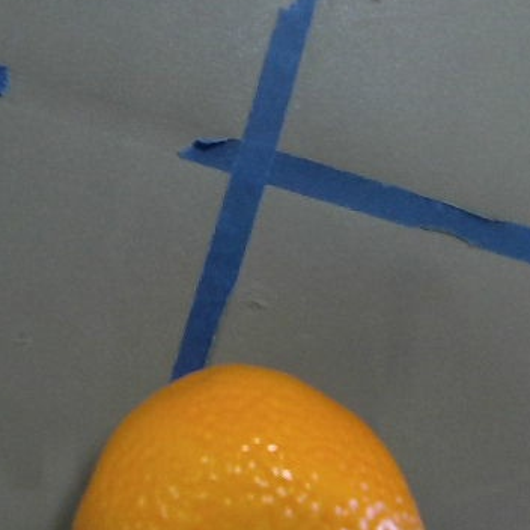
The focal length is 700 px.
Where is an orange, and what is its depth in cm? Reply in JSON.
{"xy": [237, 453], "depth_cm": 13.5}
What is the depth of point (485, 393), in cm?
18.8
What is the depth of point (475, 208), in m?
0.20
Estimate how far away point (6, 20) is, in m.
0.20
